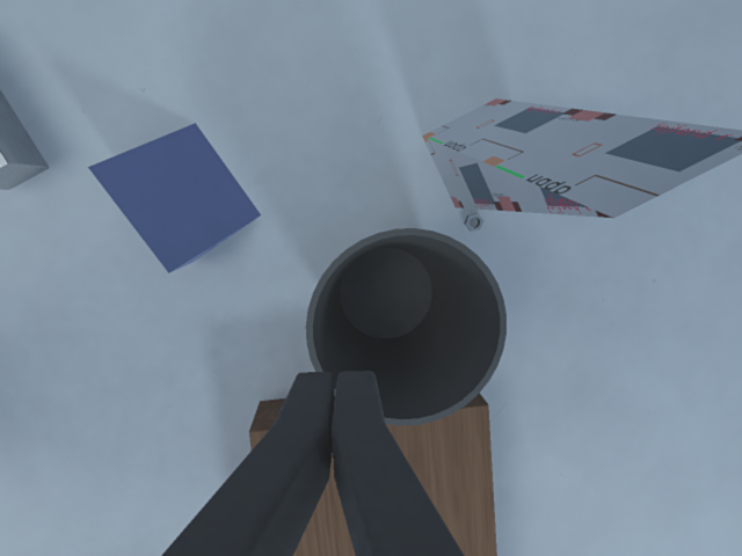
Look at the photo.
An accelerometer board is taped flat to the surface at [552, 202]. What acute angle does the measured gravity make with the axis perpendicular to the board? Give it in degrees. 90 degrees
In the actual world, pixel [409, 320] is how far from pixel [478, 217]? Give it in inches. 3 in
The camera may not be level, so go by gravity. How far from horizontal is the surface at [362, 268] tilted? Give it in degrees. 0 degrees
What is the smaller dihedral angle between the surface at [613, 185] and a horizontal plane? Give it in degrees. 76 degrees
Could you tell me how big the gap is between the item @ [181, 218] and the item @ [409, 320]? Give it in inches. 2 in
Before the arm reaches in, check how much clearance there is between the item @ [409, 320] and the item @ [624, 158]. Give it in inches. 1 in
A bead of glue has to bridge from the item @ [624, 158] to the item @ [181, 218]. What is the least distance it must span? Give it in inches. 4 in
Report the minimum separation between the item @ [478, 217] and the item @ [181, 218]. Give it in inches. 5 in
